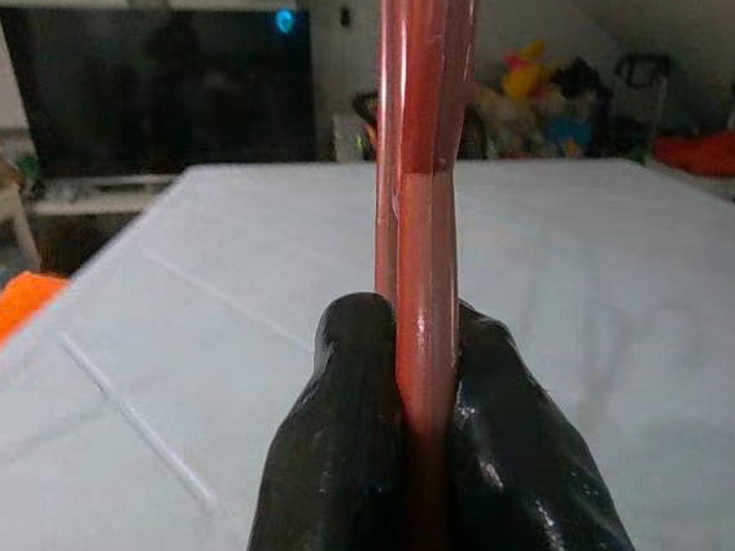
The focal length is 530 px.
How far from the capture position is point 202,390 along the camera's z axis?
0.32 metres

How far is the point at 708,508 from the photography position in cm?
23.9

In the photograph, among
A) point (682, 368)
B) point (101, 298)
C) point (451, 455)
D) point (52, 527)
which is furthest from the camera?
point (101, 298)

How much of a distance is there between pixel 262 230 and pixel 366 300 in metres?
0.53

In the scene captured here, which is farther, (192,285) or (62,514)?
(192,285)

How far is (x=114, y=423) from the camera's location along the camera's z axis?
0.948 ft

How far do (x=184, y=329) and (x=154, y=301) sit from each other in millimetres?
61

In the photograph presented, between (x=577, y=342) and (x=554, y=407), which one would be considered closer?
(x=554, y=407)

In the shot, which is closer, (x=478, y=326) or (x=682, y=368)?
(x=478, y=326)

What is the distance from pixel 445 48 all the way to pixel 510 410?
0.05 meters

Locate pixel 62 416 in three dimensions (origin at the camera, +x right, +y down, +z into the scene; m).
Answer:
(-0.169, 0.079, 0.295)

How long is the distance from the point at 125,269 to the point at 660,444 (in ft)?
1.47

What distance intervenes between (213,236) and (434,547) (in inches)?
21.66

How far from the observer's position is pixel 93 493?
9.58 inches

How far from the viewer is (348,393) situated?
6.5cm

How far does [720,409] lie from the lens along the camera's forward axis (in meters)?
0.31

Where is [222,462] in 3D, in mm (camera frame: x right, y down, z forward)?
(-72, 93, 263)

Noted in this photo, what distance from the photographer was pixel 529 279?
47.3cm

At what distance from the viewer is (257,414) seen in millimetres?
298

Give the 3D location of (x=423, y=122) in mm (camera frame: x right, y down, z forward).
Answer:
(9, -24, 83)

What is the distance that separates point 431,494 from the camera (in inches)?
2.57

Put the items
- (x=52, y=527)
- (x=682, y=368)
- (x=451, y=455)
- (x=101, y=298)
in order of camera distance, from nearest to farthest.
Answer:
(x=451, y=455) < (x=52, y=527) < (x=682, y=368) < (x=101, y=298)

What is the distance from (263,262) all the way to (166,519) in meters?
0.30
